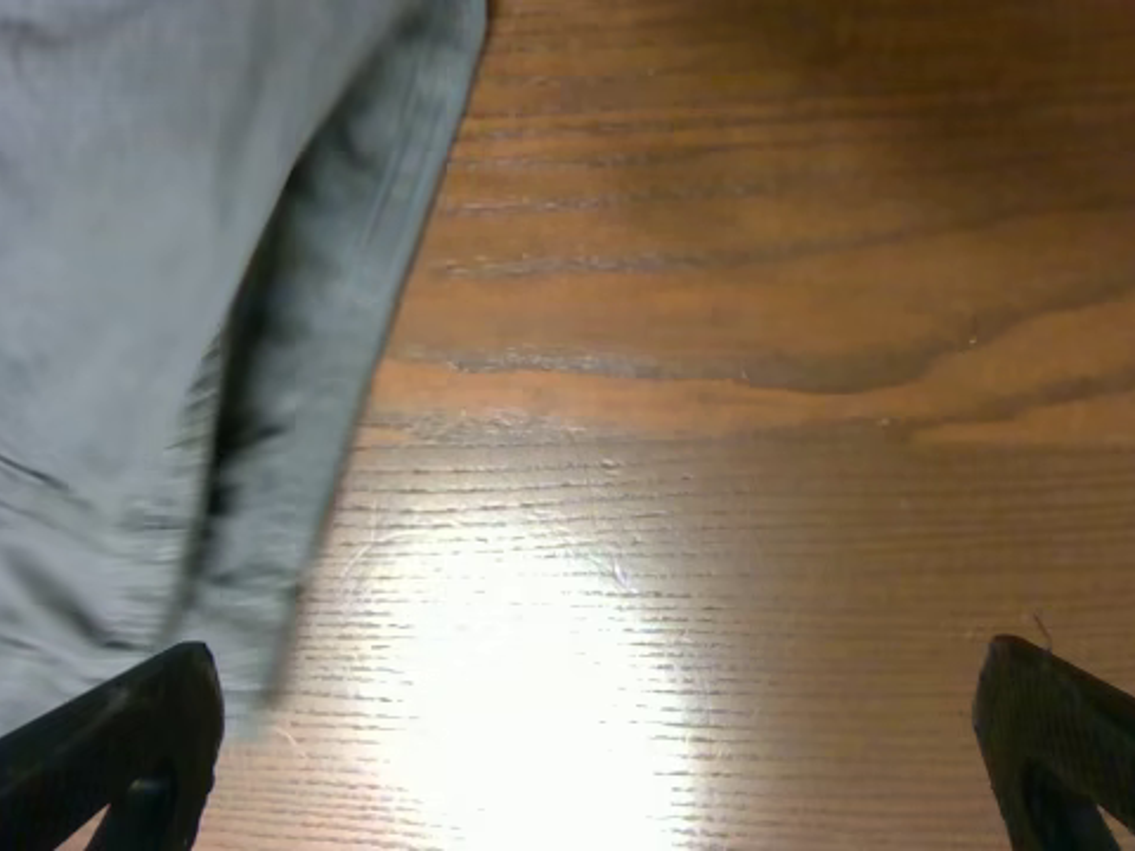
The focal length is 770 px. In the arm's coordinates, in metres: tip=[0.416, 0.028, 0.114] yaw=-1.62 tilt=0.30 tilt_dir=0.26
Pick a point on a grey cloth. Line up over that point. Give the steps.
Grey cloth: at (143, 166)
Spot straight below the gripper: (634, 480)
Offset right in the image: about -0.141 m
Offset up in the image: about 0.087 m
Image right, in the arm's axes = (cos(yaw), sin(yaw)) = (cos(-1.62), sin(-1.62)) = (-0.049, -0.999)
Image up, in the arm's axes = (-sin(yaw), cos(yaw)) = (0.999, -0.049)
Move = offset right * image right + offset up * image up = -0.141 * (-0.049, -0.999) + 0.087 * (0.999, -0.049) = (0.094, 0.137) m
New position = tip + move = (0.416, 0.028) + (0.094, 0.137) = (0.510, 0.165) m
Distance to move = sqrt(0.094^2 + 0.137^2) = 0.166 m
Lined up already (within 0.02 m)? 0.166 >= 0.02, so no
